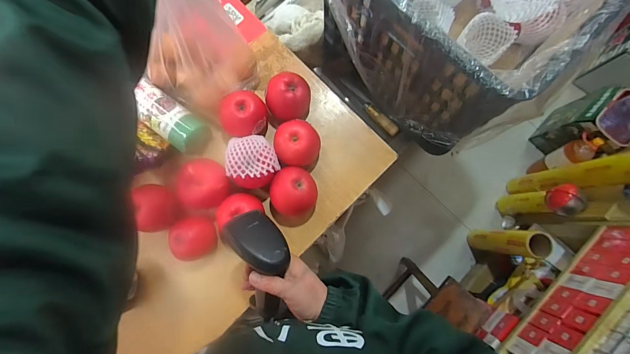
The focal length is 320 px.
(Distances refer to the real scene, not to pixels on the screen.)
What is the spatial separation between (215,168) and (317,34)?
36.1 cm

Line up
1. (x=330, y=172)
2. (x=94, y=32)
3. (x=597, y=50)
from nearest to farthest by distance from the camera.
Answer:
(x=94, y=32) → (x=330, y=172) → (x=597, y=50)

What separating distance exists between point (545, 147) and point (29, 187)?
167.7cm

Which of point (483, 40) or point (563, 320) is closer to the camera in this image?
point (483, 40)

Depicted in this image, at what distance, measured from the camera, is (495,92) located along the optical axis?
0.402 meters

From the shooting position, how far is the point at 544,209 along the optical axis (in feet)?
3.865

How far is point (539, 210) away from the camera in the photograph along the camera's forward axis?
120.8cm

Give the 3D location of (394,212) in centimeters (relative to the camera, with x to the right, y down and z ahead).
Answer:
(35.8, 16.0, 143.6)

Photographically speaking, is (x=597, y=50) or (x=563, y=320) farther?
(x=597, y=50)

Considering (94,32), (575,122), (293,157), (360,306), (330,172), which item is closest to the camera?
(94,32)

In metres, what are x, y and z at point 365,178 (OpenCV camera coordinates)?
(0.093, 0.003, 0.584)

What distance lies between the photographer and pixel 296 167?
1.750 feet

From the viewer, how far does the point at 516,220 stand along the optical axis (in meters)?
1.356

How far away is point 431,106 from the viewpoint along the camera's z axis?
0.575 meters

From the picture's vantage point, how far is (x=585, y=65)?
1428 millimetres

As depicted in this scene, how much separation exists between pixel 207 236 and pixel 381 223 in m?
1.041

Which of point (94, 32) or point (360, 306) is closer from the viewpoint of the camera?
point (94, 32)

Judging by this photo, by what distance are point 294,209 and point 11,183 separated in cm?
34.9

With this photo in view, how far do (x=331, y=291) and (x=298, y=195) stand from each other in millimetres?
162

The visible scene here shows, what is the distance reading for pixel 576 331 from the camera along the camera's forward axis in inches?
31.26

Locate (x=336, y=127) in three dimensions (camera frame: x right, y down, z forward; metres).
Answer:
(0.040, -0.092, 0.591)

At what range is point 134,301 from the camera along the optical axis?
0.545m

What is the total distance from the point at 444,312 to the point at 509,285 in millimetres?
384
